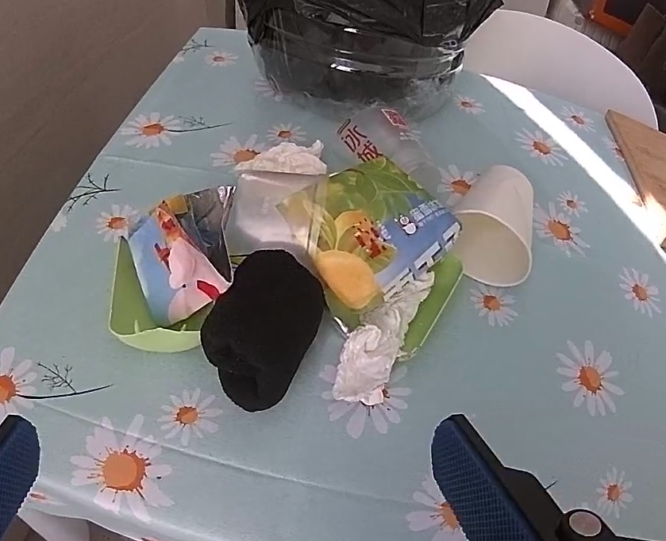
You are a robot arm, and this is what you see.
How far does the black sock at <263, 327> lie from the point of view of this shot? Measured from the camera, the black sock at <263, 327> is 26.1 cm away.
Range to the green tray at <148, 335>? The depth of the green tray at <148, 335> is 27.8 cm.
Find the real distance, not the image one, between the foil wrapper at <175, 259> and the green tray at <148, 335>. The actual distance between the foil wrapper at <175, 259> and the green tray at <148, 335> is close to 4.9 cm.
Quick one: depth of the foil wrapper at <175, 259>? The range from the camera to the foil wrapper at <175, 259> is 28.7 cm.
how far is the snack bag at <374, 235> from the bin at <362, 5> in real life As the crow flies, the bin at <362, 5> to the snack bag at <374, 235> is 20.1 cm.
How far away from the viewer does the snack bag at <374, 235> sit? From where the picture was taken, the snack bag at <374, 235> is about 30.9 cm away.
